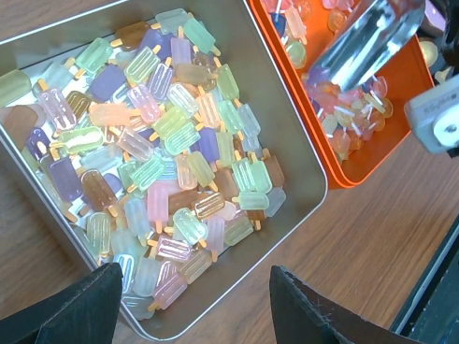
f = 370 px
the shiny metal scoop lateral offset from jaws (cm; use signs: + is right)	+15.8
